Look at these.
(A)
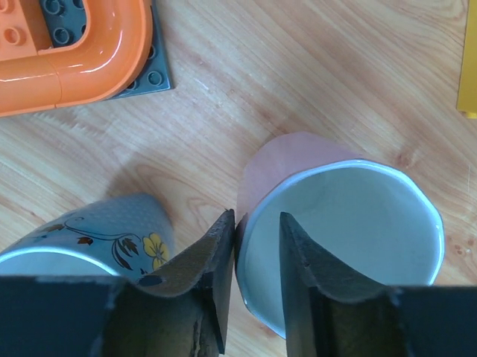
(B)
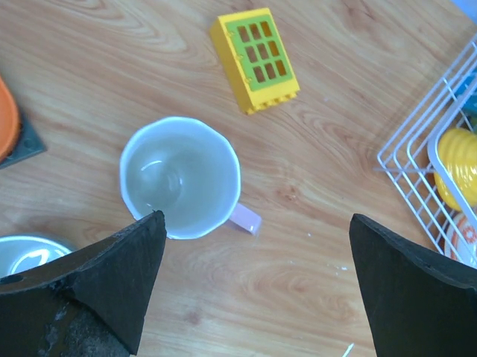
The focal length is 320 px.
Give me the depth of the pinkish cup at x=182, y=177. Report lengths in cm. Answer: 31.7 centimeters
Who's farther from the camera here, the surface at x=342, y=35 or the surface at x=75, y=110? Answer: the surface at x=342, y=35
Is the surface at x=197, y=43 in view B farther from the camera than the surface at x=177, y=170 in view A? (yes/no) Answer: yes
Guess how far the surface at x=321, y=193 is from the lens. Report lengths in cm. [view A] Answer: 21.2 centimeters
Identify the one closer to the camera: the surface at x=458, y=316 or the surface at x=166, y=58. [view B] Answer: the surface at x=458, y=316
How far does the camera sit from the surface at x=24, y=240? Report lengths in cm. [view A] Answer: 14.4 centimeters
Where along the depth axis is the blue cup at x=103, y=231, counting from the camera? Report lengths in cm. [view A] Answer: 15.6 centimeters
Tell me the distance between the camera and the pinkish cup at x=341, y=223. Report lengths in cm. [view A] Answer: 18.3 centimeters
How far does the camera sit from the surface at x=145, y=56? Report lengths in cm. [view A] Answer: 19.1 centimeters
